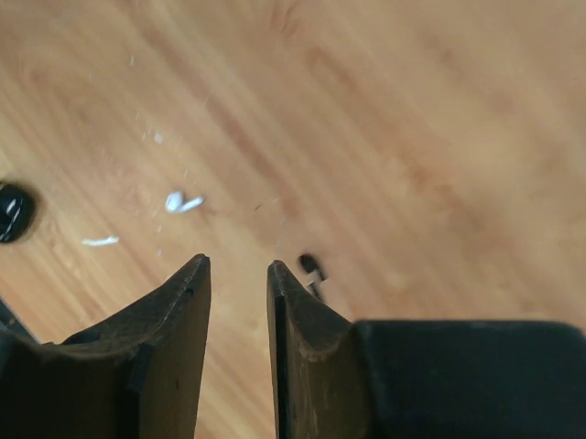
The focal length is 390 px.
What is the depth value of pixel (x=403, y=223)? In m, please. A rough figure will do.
0.35 m
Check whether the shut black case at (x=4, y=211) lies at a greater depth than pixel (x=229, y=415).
nope
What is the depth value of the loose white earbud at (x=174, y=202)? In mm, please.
336 mm
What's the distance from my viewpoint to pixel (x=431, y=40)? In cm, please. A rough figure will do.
34 cm
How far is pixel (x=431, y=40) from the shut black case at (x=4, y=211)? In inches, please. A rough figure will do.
15 in
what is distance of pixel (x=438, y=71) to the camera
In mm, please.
339 mm
